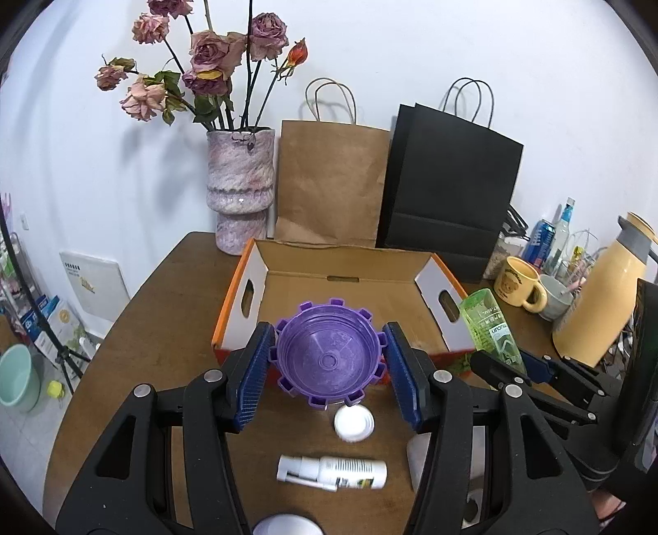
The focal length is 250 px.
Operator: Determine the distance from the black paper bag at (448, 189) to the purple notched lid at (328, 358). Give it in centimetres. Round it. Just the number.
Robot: 41
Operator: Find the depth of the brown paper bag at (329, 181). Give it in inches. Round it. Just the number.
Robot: 18
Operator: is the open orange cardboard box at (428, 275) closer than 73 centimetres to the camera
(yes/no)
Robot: yes
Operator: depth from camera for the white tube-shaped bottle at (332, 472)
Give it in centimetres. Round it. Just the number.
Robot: 16
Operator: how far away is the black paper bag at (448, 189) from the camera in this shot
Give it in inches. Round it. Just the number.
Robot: 16
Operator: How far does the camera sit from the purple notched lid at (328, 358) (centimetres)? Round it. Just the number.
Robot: 11
